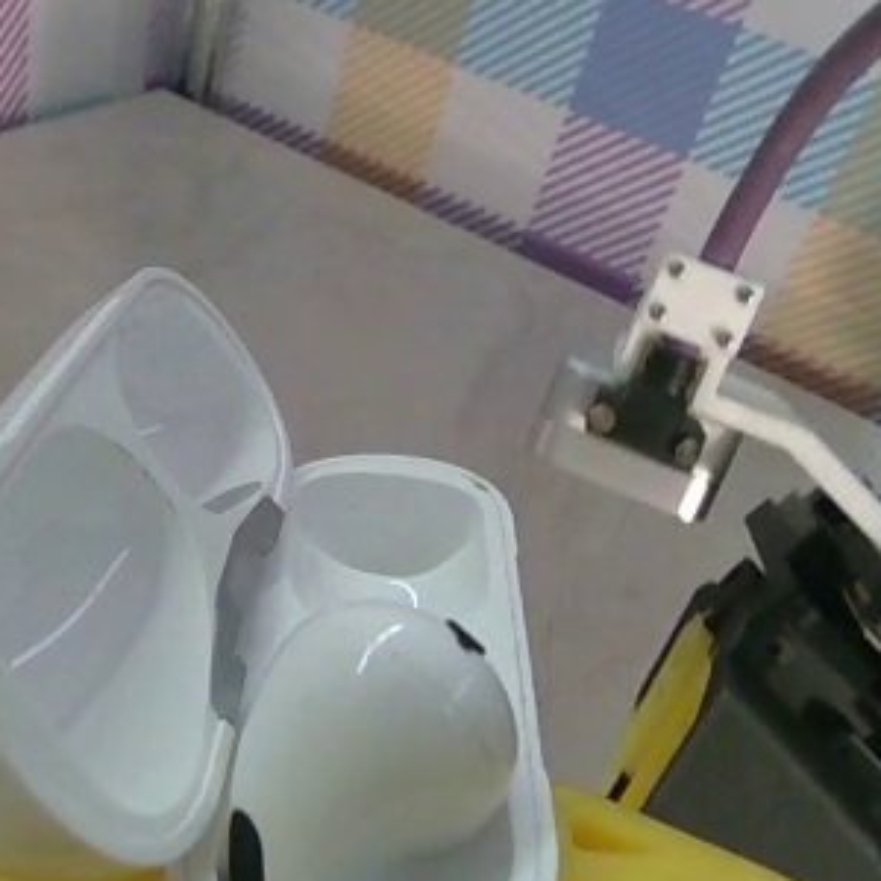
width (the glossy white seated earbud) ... 0.016 metres
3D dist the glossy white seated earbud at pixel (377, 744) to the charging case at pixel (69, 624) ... 0.017 metres
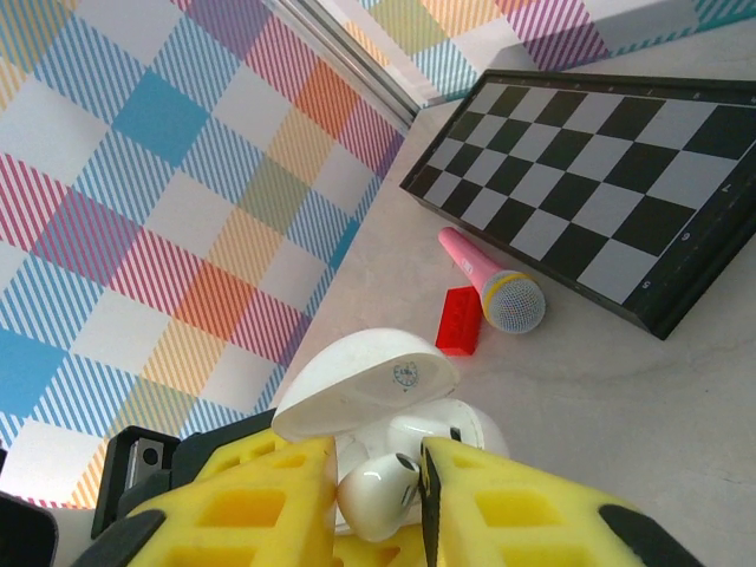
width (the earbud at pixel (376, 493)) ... 0.017 metres
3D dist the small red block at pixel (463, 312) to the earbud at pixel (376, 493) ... 0.365 metres
